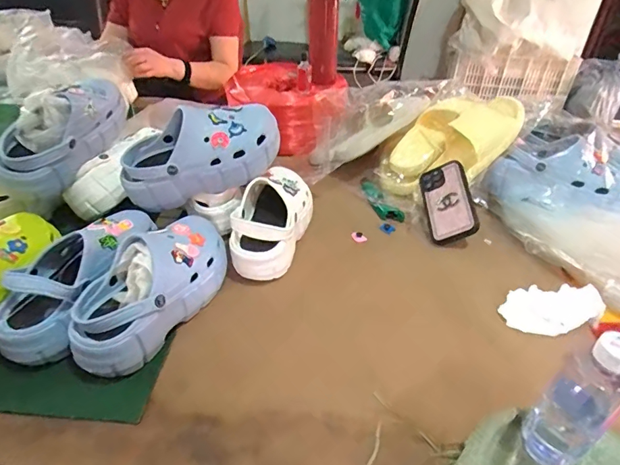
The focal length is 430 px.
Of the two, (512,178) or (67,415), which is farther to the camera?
(512,178)

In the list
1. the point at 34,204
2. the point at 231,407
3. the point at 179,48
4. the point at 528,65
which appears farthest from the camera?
the point at 528,65

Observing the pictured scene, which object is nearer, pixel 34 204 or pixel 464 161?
pixel 34 204

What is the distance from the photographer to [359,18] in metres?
2.26

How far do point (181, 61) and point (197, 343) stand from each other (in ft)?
2.93

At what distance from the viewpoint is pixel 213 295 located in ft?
2.05

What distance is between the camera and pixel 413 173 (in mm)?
828

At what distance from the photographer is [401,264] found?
28.17 inches

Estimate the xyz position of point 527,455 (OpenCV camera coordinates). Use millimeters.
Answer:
(228, 233, 455)

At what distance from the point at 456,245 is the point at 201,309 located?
0.42 m

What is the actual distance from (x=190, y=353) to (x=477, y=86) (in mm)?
2007

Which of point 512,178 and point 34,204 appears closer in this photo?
point 34,204

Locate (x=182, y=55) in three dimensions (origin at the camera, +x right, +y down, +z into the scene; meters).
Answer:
(-0.350, -0.483, 1.187)

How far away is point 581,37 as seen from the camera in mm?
2186

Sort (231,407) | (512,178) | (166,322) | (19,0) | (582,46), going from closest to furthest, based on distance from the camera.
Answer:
(231,407) < (166,322) < (512,178) < (19,0) < (582,46)

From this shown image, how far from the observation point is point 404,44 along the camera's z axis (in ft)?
6.98

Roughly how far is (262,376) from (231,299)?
13.8cm

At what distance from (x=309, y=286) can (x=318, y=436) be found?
0.23 m

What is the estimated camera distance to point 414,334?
21.56 inches

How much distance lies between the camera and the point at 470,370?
1.722 feet

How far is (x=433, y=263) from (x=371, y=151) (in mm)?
274

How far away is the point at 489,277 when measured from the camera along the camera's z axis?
26.26 inches

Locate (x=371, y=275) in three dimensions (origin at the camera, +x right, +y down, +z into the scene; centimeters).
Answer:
(10.0, 6.9, 70.2)
